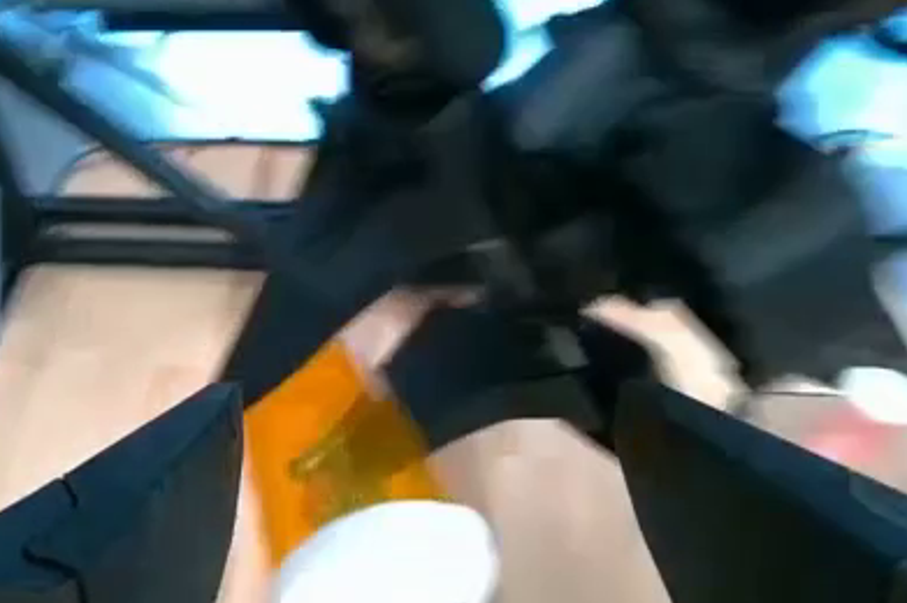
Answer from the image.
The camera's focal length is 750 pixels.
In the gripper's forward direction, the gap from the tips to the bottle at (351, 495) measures 1.3 inches.
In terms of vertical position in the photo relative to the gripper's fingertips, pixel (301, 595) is further down.
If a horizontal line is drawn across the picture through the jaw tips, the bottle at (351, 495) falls below it.
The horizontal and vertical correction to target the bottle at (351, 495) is 0.6 inches to the left and 1.5 inches down.
